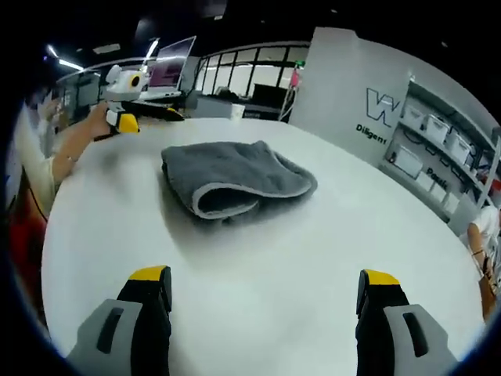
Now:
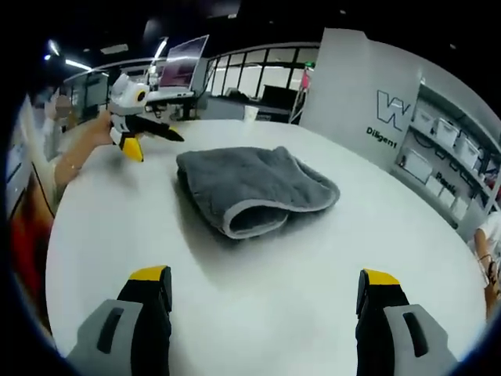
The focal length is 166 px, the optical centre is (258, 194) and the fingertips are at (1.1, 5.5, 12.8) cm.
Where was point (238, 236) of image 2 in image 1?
[208, 217]
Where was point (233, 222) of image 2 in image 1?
[201, 205]
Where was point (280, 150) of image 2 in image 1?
[259, 144]
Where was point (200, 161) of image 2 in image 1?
[181, 155]
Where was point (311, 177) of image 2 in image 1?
[289, 168]
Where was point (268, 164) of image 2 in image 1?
[245, 157]
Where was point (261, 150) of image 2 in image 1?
[239, 144]
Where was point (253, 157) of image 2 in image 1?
[231, 150]
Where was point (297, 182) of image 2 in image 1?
[272, 173]
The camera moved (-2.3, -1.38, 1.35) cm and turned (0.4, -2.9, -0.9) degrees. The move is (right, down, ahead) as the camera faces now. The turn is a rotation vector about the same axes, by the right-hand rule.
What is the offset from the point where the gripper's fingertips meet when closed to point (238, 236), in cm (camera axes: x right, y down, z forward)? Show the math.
In image 1: (208, 217)
Lens distortion: too large to triangulate
Estimated depth ≈ 13.5 cm
Right of the camera = (x - centre x) * depth / focal length = (238 - 258) * 13.5 / 166 = -1.6 cm
Down from the camera = (y - centre y) * depth / focal length = (236 - 194) * 13.5 / 166 = 3.4 cm
From the fingertips = (right, down, depth) - fingertips = (-1.6, 3.4, 13.5) - (1.1, 5.5, 12.8) = (-2.7, -2.1, 0.7) cm
Between the fingers? no
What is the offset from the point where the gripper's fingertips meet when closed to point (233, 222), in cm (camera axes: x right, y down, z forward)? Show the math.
In image 1: (201, 205)
Lens distortion: too large to triangulate
Estimated depth ≈ 14.5 cm
Right of the camera = (x - centre x) * depth / focal length = (233 - 258) * 14.5 / 166 = -2.2 cm
Down from the camera = (y - centre y) * depth / focal length = (222 - 194) * 14.5 / 166 = 2.4 cm
From the fingertips = (right, down, depth) - fingertips = (-2.2, 2.4, 14.5) - (1.1, 5.5, 12.8) = (-3.3, -3.1, 1.7) cm
Between the fingers? no
